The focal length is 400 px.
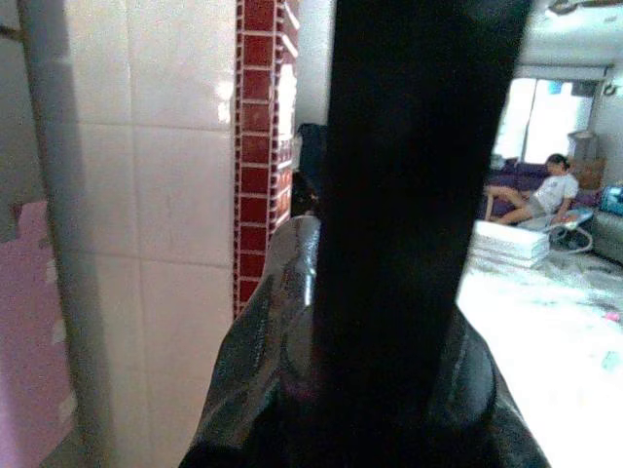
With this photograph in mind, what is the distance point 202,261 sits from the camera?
70.7 cm

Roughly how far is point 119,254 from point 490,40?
787 mm

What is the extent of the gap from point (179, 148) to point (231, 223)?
0.487ft

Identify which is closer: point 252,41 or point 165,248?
point 252,41

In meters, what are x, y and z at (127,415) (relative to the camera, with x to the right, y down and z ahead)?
(-0.396, 0.387, 0.832)

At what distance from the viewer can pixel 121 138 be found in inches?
26.13

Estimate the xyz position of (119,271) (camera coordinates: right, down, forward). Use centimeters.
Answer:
(-36.8, 7.4, 74.3)

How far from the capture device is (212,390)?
60 mm

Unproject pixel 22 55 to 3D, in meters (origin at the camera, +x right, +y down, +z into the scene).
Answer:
(-0.421, -0.254, 0.572)

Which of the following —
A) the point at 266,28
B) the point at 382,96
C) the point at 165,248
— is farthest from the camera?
the point at 165,248

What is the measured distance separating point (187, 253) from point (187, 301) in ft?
0.32

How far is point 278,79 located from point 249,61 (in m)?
0.05

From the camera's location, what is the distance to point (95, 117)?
2.161ft

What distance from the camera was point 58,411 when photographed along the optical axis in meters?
0.66

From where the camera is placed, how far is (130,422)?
0.83m

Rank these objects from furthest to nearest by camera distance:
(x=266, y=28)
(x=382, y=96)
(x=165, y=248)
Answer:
(x=165, y=248) > (x=266, y=28) > (x=382, y=96)

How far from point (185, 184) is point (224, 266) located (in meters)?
0.16

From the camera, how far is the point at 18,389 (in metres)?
0.57

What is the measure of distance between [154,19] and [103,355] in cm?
63.3

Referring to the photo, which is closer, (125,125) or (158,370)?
(125,125)

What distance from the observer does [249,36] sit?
0.58m

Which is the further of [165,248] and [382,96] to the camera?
[165,248]

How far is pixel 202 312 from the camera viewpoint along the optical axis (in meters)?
0.74
